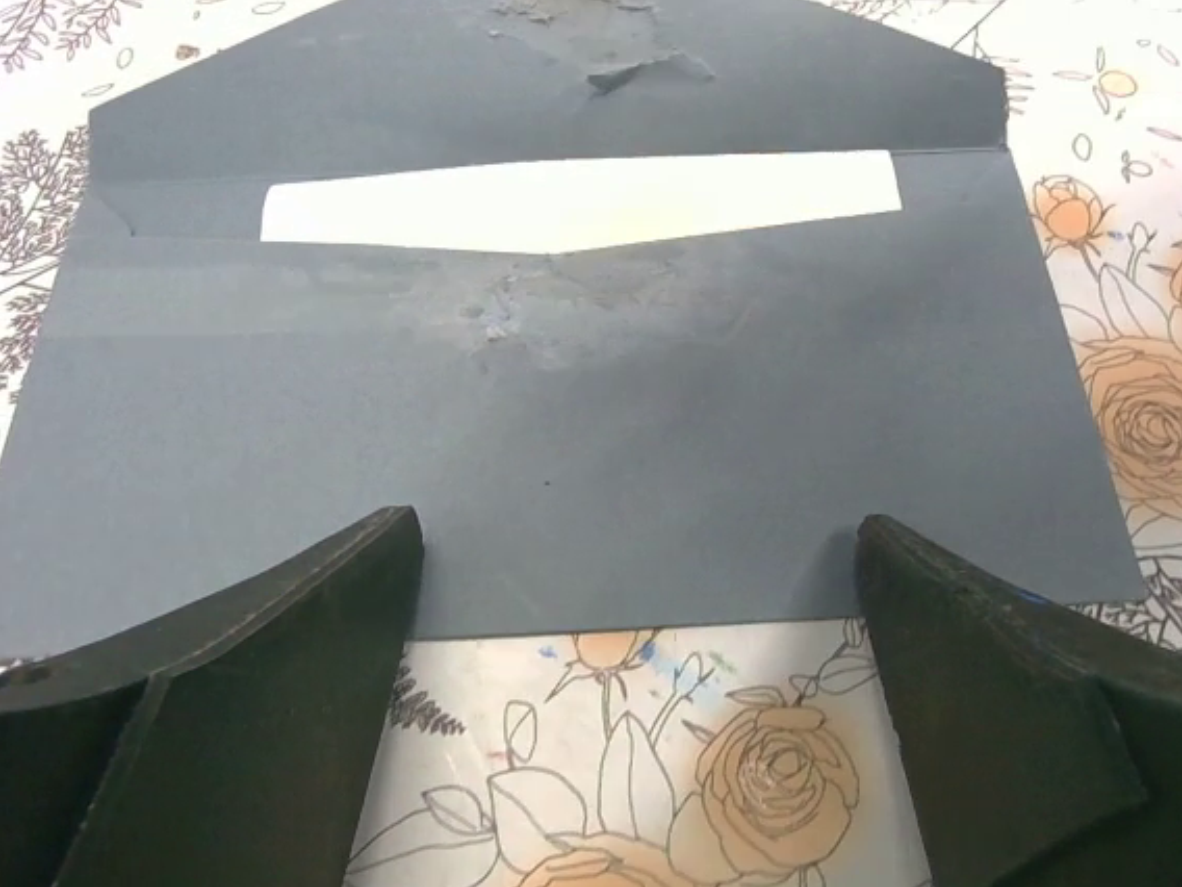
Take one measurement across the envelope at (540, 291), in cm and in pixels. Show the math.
Physical size ≈ 22.0 cm
Edge pixels: (45, 317), (1041, 265)
Size in the image = √((1041 − 45)² + (317 − 265)²) = 997 px
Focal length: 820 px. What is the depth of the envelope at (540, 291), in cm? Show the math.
Distance = focal length × physical size / size in the image = 820 × 22.0 / 997 = 18.1 cm
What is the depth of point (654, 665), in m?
0.145
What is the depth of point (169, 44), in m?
0.212
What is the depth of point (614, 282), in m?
0.178
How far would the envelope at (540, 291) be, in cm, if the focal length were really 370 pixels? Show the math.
Distance = focal length × physical size / size in the image = 370 × 22.0 / 997 = 8.2 cm
